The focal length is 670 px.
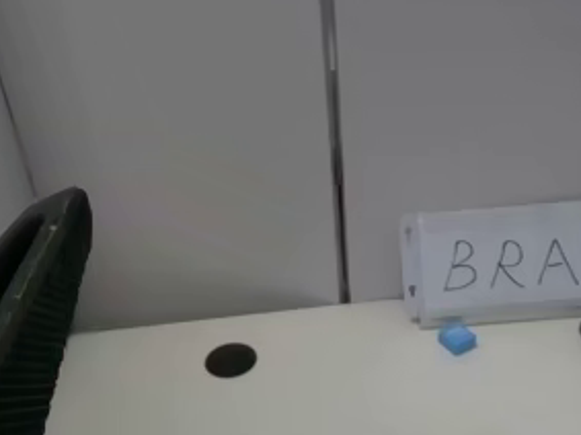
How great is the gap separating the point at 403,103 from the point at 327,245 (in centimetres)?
18.6

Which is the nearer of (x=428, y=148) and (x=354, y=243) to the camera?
(x=428, y=148)

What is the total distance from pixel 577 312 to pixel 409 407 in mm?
246

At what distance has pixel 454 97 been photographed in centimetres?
70.8

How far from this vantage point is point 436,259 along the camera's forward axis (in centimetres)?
76.4

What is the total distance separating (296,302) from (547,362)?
29.4 centimetres

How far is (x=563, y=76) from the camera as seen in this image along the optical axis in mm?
706

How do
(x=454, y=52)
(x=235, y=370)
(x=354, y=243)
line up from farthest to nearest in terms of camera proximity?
(x=354, y=243), (x=235, y=370), (x=454, y=52)

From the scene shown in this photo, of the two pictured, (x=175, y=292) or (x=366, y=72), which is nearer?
(x=366, y=72)

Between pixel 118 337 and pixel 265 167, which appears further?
pixel 118 337

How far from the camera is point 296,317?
2.639ft

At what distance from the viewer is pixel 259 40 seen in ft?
2.189

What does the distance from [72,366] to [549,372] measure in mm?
526

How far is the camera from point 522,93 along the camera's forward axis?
0.711 meters

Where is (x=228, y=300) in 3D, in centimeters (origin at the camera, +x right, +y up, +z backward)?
(-7.5, -10.3, -81.4)

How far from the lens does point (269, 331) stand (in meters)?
0.785

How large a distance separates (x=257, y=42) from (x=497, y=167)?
0.302 m

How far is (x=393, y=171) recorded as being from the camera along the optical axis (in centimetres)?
74.3

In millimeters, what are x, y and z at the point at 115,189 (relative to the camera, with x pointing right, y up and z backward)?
(-194, 31, -740)

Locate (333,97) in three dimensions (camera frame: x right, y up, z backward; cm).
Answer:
(4.5, 12.5, -69.9)

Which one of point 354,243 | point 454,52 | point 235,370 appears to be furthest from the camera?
point 354,243

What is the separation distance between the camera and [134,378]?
0.732 metres

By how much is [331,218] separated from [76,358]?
0.341 m
